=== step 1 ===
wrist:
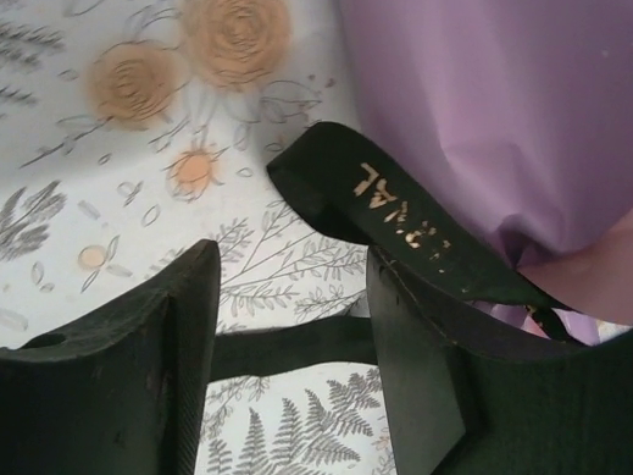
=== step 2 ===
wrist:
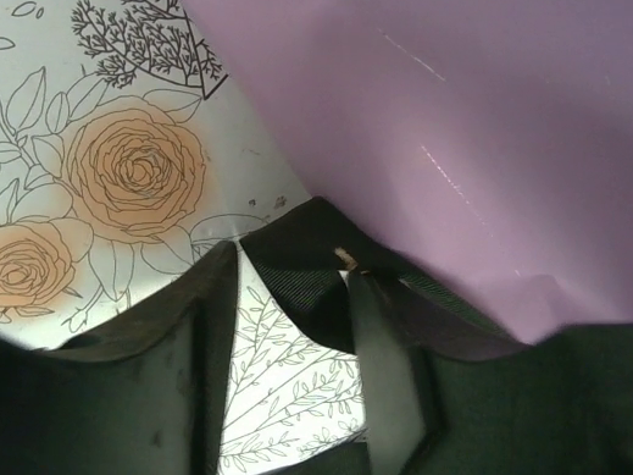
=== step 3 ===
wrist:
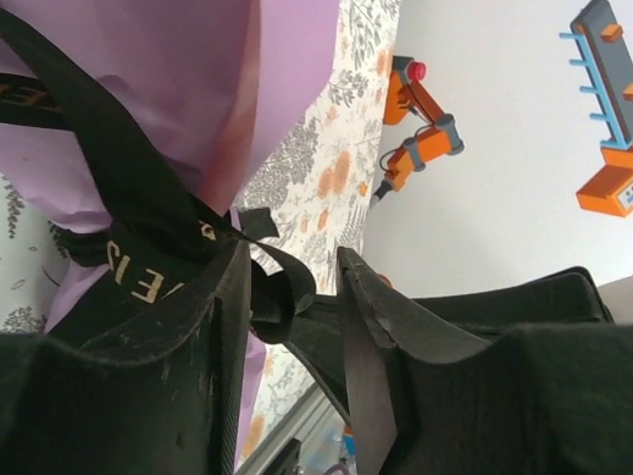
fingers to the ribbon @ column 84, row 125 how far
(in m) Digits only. 0.071
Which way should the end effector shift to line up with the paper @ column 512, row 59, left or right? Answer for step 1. right
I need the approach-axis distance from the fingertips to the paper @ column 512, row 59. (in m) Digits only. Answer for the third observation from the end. 0.049
